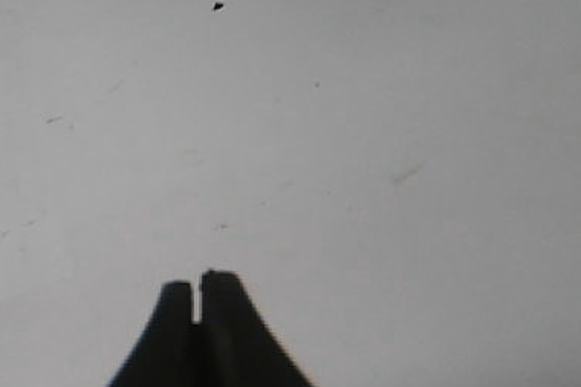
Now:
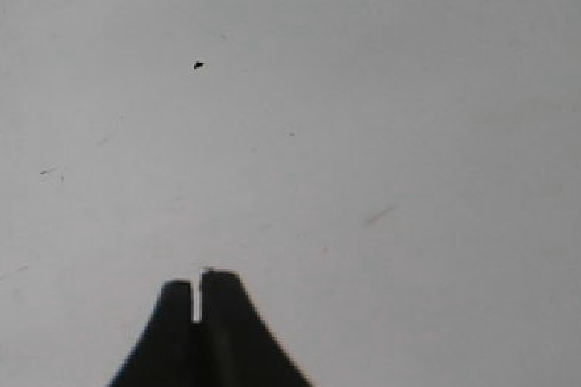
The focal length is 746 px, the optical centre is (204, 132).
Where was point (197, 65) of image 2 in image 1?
[217, 6]
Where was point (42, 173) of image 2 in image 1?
[48, 121]
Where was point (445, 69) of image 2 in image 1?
[484, 20]
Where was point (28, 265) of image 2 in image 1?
[34, 219]
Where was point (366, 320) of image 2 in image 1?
[392, 288]
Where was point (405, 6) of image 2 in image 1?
out of view
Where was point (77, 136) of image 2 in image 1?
[86, 82]
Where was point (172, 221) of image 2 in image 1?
[187, 176]
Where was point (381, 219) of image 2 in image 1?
[411, 181]
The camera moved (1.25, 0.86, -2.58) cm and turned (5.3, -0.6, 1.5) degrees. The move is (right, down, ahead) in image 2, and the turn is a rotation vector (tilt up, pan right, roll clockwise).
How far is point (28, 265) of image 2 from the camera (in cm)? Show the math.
In image 1: (34, 219)
Lens distortion: small
Without the rotation = (34, 219) rotated by (-5.3, 0.6, -1.5) degrees = (43, 294)
Disparity in y = 294 - 265 = 29 px
Pixels from centre = 294 - 132 = 162 px
Depth = (focal length * move down - pixels from centre * move ahead) / disparity = (746 * 0.86 - 162 * (-2.58)) / 29 = (641.56 - (-417.96)) / 29 = 1059.52 / 29 = 36.5 cm
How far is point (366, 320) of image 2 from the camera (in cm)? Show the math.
In image 1: (392, 288)
Lens distortion: small
Without the rotation = (392, 288) rotated by (-5.3, 0.6, -1.5) degrees = (410, 357)
Disparity in x = 410 - 366 = 44 px
Pixels from centre = 410 - 204 = 206 px
Depth = (focal length * move right - pixels from centre * move ahead) / disparity = (746 * 1.25 - 206 * (-2.58)) / 44 = (932.5 - (-531.48)) / 44 = 1463.98 / 44 = 33.3 cm
